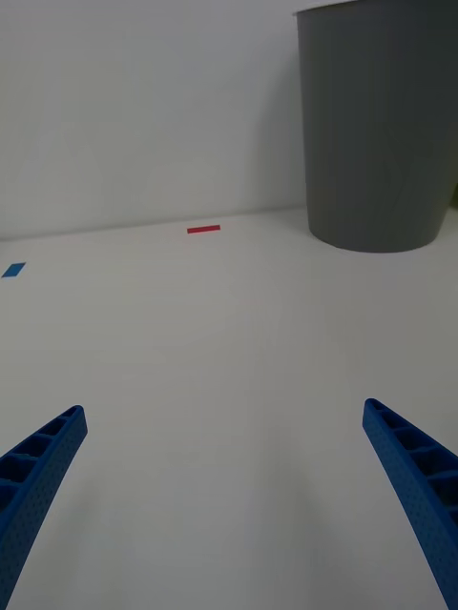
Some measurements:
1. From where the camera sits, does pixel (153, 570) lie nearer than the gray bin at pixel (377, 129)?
yes
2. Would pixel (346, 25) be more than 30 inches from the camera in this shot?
no
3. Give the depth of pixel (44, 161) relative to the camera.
19.1 inches
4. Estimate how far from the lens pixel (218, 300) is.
14.4 inches
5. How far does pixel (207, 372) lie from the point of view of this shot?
11.2 inches
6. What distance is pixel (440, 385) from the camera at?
10.0 inches
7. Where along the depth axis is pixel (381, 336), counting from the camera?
11.8 inches
